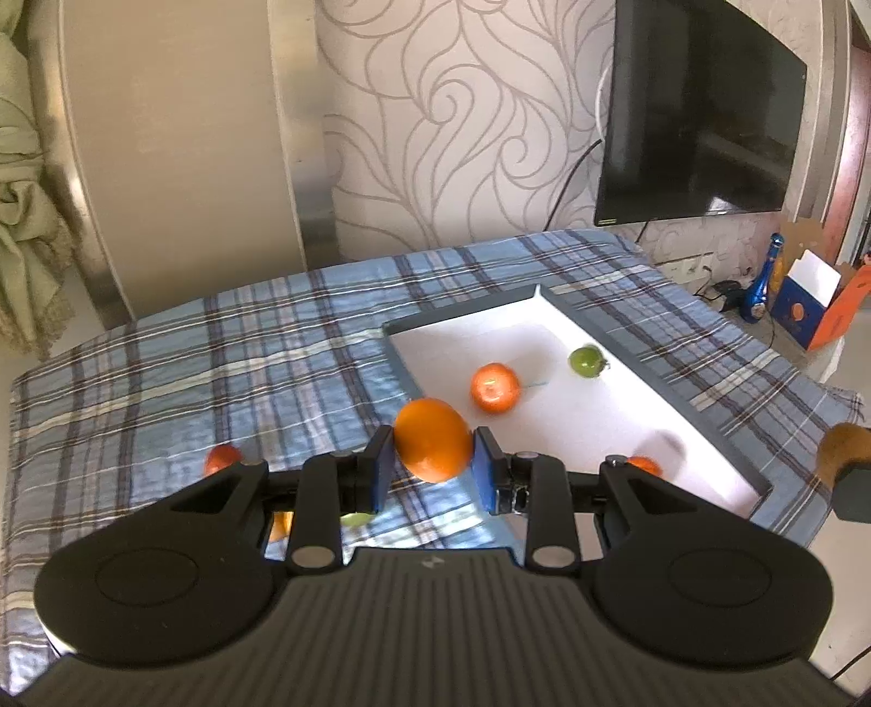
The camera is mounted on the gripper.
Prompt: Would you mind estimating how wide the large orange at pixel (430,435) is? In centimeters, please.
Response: 3.1 cm

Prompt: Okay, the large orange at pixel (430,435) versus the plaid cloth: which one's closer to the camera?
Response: the large orange

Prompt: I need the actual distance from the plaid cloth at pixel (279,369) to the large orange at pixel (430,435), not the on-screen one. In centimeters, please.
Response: 27.9 cm

